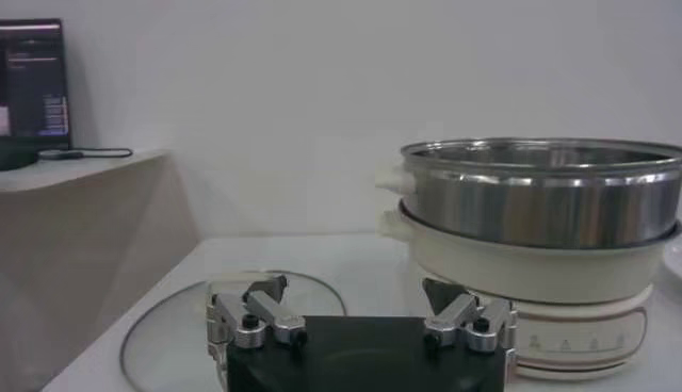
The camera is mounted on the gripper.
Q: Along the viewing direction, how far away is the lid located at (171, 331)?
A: 462mm
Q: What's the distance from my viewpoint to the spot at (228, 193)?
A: 785mm
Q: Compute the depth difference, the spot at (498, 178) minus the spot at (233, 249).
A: -413mm
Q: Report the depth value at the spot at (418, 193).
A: 391mm
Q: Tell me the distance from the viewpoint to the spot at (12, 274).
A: 851mm
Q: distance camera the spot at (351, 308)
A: 511mm
